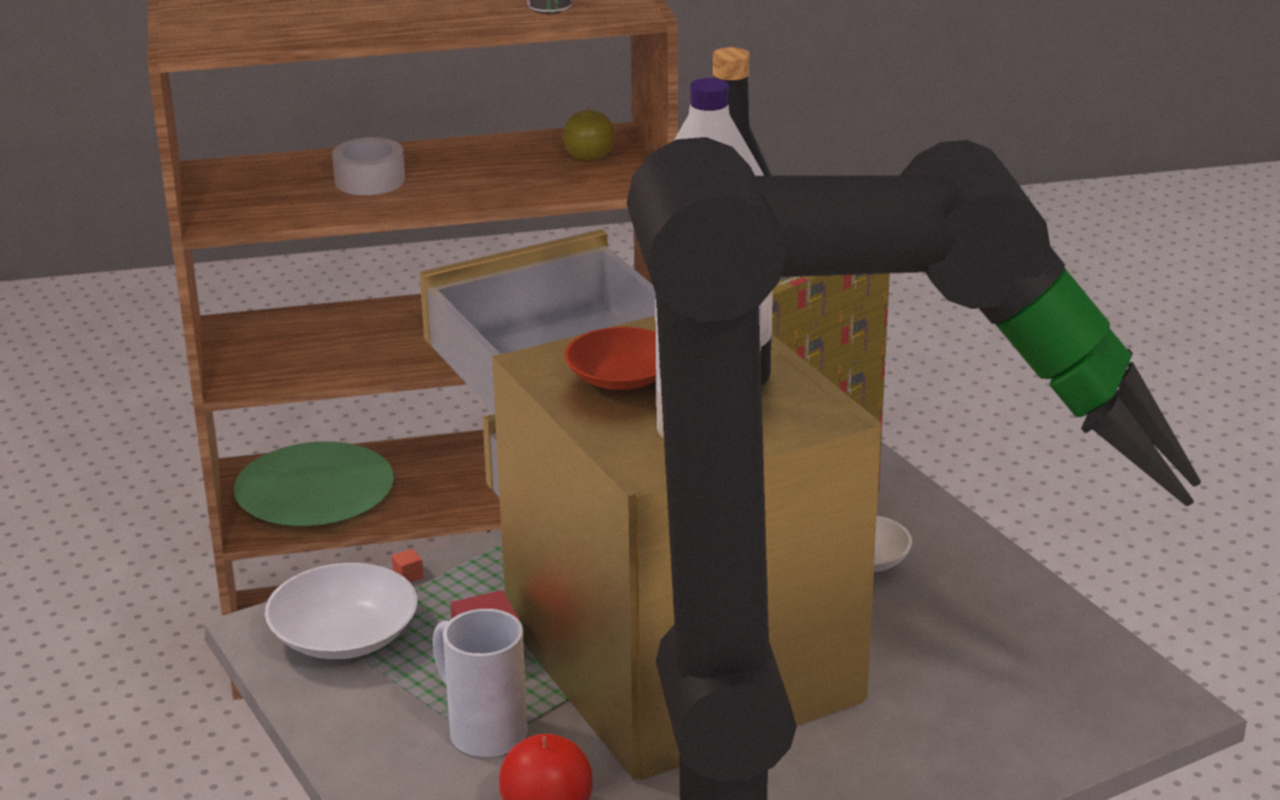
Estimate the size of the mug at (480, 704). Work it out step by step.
Actual size: about 13.0 cm
Edges: (476, 610), (483, 756)
Size in pixels = sqrt((483 - 476)^2 + (756 - 610)^2) = 146 px
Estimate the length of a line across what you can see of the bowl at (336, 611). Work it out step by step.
Actual size: about 14.3 cm
Edges: (265, 611), (414, 611)
Size in pixels = 414 - 265 = 149 px
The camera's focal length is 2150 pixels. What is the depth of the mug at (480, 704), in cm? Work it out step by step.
Distance = focal length * actual size / size in pixels = 2150 * 13.0 / 146 = 191.4 cm
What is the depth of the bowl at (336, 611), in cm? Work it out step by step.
Distance = focal length * actual size / size in pixels = 2150 * 14.3 / 149 = 206.3 cm
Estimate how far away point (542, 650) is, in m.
2.026
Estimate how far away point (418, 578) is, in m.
2.169
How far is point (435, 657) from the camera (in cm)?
196.7
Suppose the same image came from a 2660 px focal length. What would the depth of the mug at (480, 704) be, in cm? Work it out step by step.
Distance = focal length * actual size / size in pixels = 2660 * 13.0 / 146 = 236.8 cm
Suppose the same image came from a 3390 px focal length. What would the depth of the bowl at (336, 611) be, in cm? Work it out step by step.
Distance = focal length * actual size / size in pixels = 3390 * 14.3 / 149 = 325.3 cm
